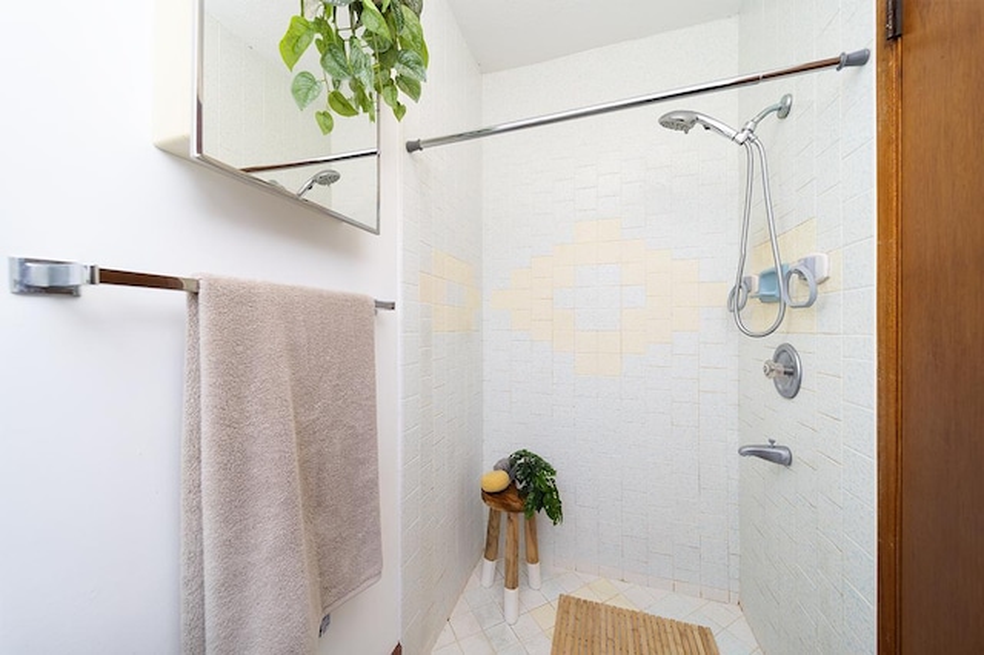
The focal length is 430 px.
Tell me if the stool leg seen at (512, 569) would slide into a 0.03 meters opening without touching the sides.
1) No
2) Yes
-> 1) No
Could you tell me how long the stool leg seen at (512, 569) is in the real world?
1) 0.19 meters
2) 0.39 meters
-> 2) 0.39 meters
Please, the length of the wooden stool?
1) 0.48 meters
2) 0.22 meters
3) 0.15 meters
4) 0.32 meters
-> 1) 0.48 meters
